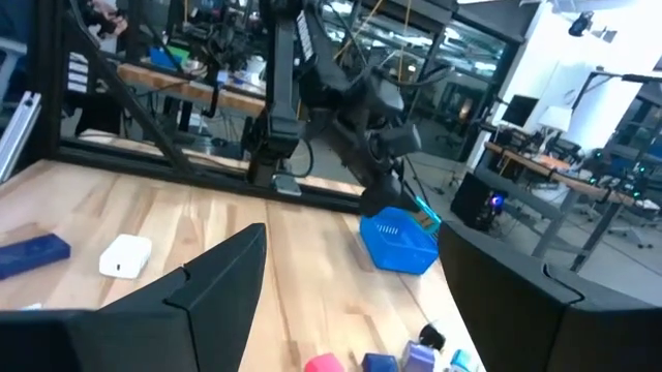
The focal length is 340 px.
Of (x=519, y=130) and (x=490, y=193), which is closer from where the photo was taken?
(x=490, y=193)

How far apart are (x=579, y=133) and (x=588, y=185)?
3.434ft

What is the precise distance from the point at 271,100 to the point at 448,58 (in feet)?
17.499

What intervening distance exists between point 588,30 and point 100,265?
6.529 meters

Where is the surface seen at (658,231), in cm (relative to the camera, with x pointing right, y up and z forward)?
(461.4, -68.6, 465.8)

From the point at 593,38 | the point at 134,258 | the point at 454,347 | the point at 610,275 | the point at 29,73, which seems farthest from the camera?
the point at 593,38

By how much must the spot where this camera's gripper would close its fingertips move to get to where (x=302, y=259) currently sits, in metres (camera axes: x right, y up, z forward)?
(-0.052, -0.100, 0.409)

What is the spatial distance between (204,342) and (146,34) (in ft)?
6.159

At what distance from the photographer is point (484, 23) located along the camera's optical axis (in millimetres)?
5168

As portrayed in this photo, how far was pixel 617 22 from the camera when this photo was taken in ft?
15.390

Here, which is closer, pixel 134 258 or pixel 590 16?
pixel 134 258

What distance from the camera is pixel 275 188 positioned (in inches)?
26.91

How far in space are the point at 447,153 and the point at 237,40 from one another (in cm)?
457.9

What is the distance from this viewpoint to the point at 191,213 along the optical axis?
0.540 meters

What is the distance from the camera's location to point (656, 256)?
13.873 feet

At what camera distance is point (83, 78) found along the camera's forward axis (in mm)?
1416

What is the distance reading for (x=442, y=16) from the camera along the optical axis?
490.6 centimetres

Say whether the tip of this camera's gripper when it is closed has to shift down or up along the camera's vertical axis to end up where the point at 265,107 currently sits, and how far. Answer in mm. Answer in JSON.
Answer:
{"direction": "up", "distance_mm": 158}

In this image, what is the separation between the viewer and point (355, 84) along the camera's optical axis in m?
0.460

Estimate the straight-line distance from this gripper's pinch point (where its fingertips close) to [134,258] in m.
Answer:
0.356

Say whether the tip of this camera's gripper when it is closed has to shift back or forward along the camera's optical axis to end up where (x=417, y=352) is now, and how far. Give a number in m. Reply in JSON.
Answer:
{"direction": "forward", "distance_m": 0.260}

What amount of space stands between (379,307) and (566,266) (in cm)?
352.2

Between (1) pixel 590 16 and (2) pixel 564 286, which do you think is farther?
(1) pixel 590 16

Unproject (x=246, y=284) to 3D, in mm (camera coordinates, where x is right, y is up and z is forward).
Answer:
(-21, -26, 86)

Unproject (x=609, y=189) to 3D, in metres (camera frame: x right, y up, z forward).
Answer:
(2.510, -0.058, 2.969)

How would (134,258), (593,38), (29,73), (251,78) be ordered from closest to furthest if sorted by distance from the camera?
1. (134,258)
2. (29,73)
3. (251,78)
4. (593,38)

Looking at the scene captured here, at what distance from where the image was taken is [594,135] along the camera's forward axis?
3.662 meters
